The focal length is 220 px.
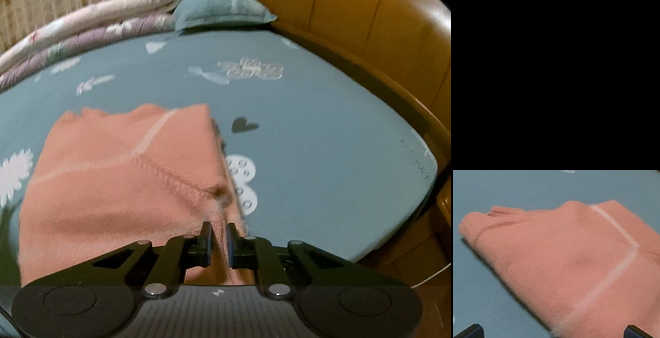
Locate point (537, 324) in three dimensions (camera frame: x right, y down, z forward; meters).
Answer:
(-0.020, 0.075, 0.228)

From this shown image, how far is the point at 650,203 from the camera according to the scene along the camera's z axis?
515mm

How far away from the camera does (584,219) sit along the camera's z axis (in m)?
0.309

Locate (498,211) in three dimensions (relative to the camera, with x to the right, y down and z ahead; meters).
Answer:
(-0.075, -0.057, 0.281)

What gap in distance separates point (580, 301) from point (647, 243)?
0.528ft

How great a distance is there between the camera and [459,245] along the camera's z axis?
0.267 meters

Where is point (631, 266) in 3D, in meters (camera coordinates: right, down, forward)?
(0.089, 0.014, 0.254)

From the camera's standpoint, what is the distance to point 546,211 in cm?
31.7

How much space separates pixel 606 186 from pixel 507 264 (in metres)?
0.360

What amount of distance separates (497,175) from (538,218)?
0.562 feet

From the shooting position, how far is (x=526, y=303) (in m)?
0.219

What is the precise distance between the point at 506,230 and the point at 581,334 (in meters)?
0.142

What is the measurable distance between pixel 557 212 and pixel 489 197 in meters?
0.121

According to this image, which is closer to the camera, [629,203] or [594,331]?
[594,331]

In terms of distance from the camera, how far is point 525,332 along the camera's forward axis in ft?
0.716

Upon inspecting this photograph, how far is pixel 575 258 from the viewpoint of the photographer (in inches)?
9.32

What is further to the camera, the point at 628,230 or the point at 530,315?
the point at 628,230

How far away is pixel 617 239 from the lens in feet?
0.939

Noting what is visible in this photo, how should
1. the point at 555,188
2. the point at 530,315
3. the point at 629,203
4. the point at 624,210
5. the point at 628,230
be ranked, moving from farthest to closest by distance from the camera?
the point at 629,203
the point at 555,188
the point at 624,210
the point at 628,230
the point at 530,315

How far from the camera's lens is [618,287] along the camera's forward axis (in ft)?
0.741

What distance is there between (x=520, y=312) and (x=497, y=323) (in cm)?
2.9

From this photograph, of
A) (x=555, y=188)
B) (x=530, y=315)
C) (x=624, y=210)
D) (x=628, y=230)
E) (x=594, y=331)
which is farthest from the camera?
(x=555, y=188)

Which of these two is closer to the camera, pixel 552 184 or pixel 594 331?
pixel 594 331
